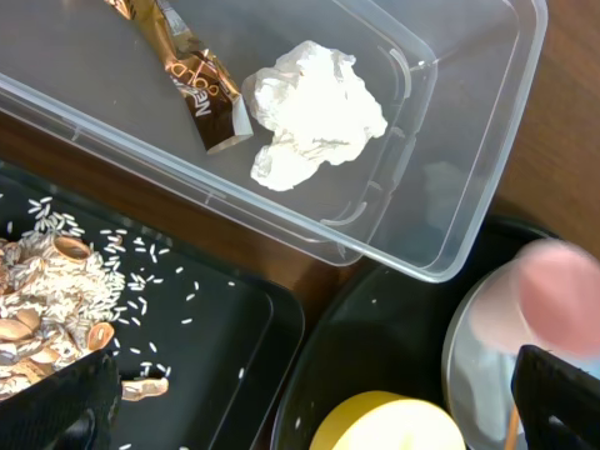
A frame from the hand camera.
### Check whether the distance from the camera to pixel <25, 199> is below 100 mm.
No

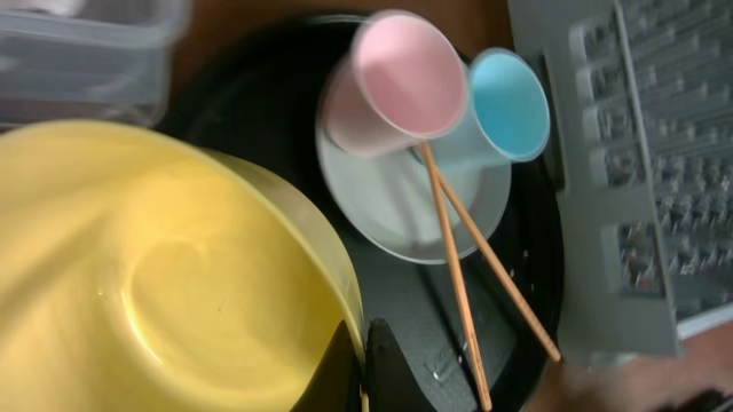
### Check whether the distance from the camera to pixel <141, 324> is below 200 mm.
Yes

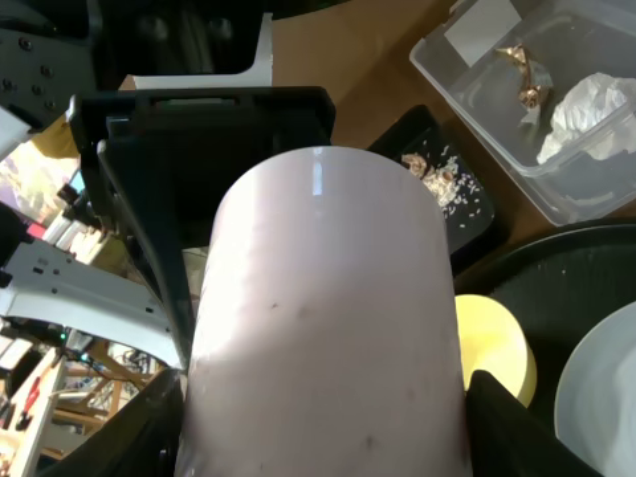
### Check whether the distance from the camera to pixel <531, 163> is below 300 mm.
No

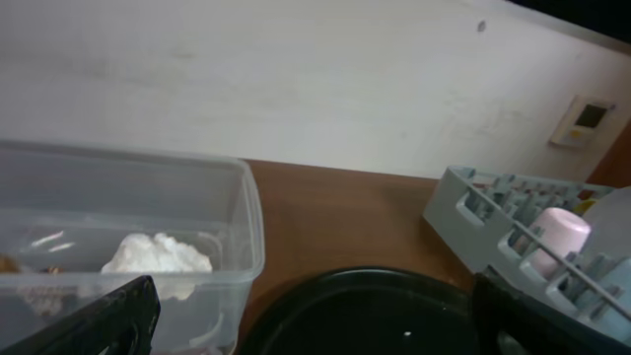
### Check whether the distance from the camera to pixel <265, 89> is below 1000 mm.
Yes

